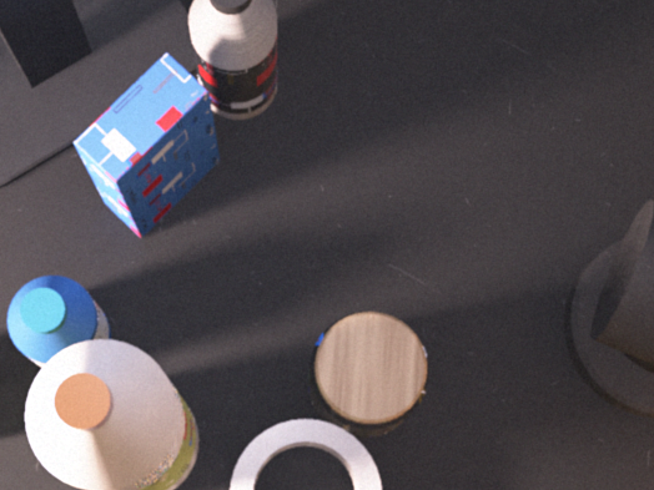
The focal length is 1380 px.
Which of these is closer to the viewer: the surface at column 281, row 51 or the jar at pixel column 367, row 373?

The jar at pixel column 367, row 373.

Which of these is closer to the viewer: the surface at column 167, row 9 or the surface at column 366, row 341?

The surface at column 366, row 341.

Checking: how far is the box at pixel column 151, row 145 from my camera right now?

900 millimetres.

Estimate how far from the lens the bottle at pixel column 235, row 43 is.

937 millimetres.

How far is the bottle at pixel column 235, row 43 to the box at pixel column 151, row 145?

96 millimetres.

Let me check the distance from the jar at pixel column 367, row 373 to the surface at column 281, row 51.

293 millimetres.

Can you tell if the surface at column 92, row 145 is more than 2000 millimetres away from the camera?

No.

Given 2000 millimetres, is the surface at column 36, row 135 nearer the camera than that?

Yes.

